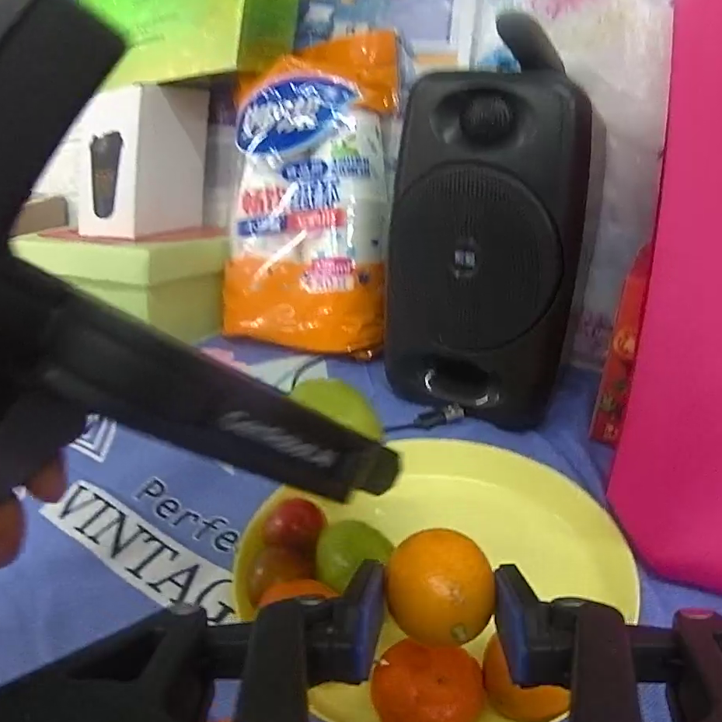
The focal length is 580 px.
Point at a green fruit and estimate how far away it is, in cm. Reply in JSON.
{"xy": [345, 545], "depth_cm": 24.2}
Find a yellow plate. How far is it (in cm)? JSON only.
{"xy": [531, 520], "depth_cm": 30.9}
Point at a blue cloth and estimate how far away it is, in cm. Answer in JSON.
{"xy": [147, 527], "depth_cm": 28.5}
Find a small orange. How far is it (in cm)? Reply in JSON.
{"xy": [535, 706], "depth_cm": 19.4}
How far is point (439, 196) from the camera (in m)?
0.343
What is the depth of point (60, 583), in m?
0.241
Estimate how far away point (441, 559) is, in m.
0.129
